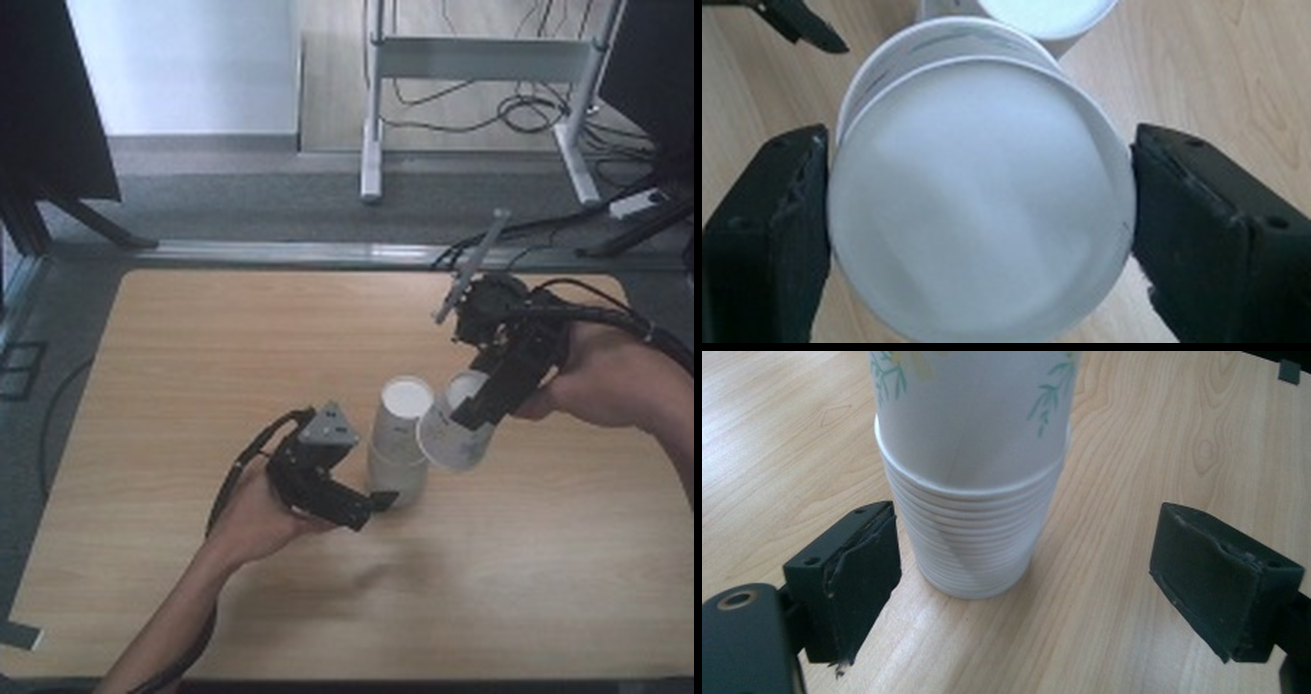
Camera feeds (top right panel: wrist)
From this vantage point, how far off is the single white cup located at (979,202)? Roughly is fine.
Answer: 94 millimetres
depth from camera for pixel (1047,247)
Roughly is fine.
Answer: 98 millimetres
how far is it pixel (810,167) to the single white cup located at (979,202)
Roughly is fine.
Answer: 27 millimetres
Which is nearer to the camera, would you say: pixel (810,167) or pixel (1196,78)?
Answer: pixel (810,167)
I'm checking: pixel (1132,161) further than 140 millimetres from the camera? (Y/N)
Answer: N
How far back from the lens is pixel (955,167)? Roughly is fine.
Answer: 92 millimetres
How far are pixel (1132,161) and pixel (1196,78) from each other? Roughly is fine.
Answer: 296 millimetres
